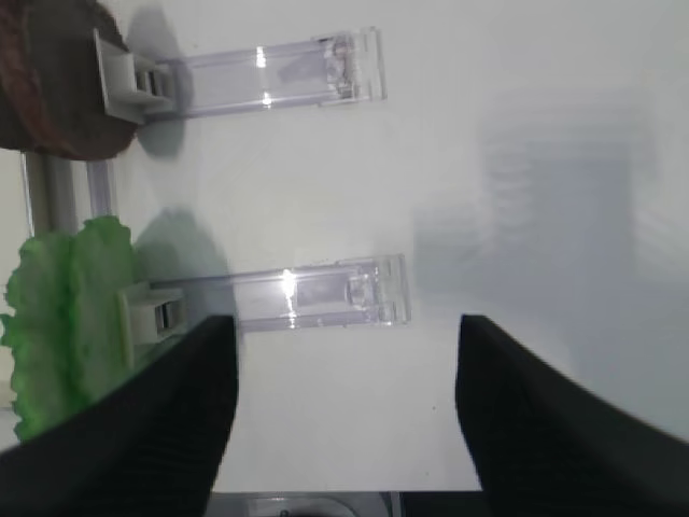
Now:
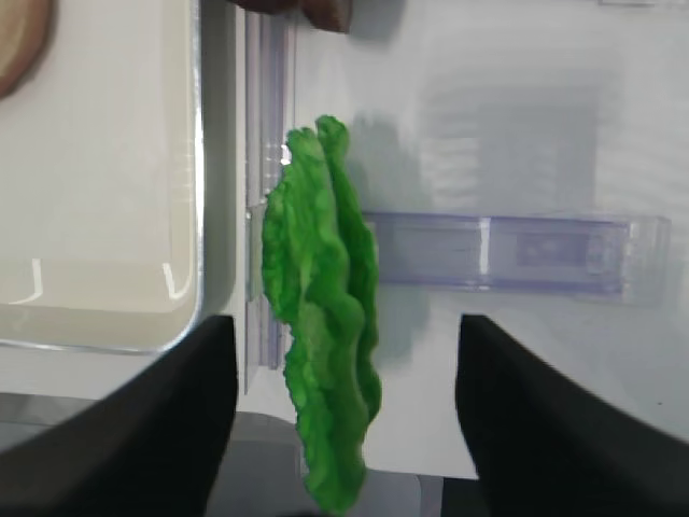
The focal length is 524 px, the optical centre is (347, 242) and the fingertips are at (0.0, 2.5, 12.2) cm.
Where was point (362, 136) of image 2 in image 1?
[168, 224]
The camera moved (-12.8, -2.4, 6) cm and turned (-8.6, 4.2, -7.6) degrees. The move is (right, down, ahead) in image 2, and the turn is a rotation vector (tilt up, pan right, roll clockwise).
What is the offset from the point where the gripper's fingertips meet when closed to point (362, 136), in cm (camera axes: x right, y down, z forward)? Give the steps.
In image 1: (168, 224)
Lens distortion: small
Without the rotation = (168, 224) rotated by (8.6, -4.2, 7.6) degrees = (129, 115)
Shift in x = 129 - 362 = -233 px
Pixels from centre = 129 - 347 = -218 px
Depth = (focal length * move right - pixels from centre * move ahead) / shift = (524 * (-12.8) - (-218) * 6) / (-233) = (-6707.2 - (-1308)) / (-233) = -5399.2 / (-233) = 23.2 cm
Right of the camera = (x - centre x) * depth / focal length = (362 - 347) * 23.2 / 524 = 0.7 cm
Down from the camera = (y - centre y) * depth / focal length = (136 - 242) * 23.2 / 524 = -4.7 cm
Offset = (right, down, depth) - fingertips = (0.7, -4.7, 23.2) - (0.0, 2.5, 12.2) = (0.7, -7.2, 11.0) cm
Is that point where the fingertips would close? no
